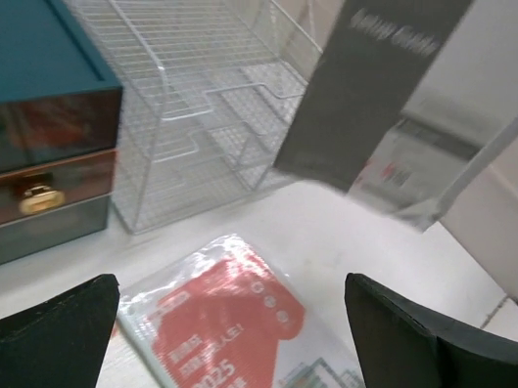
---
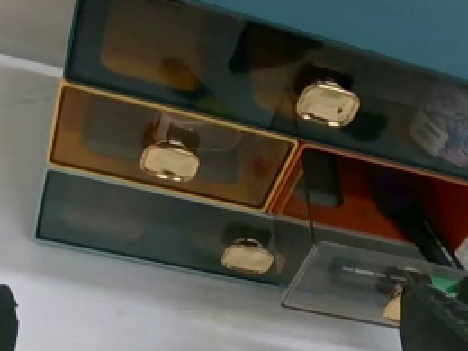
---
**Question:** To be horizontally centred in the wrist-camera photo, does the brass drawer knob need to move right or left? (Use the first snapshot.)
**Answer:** Right

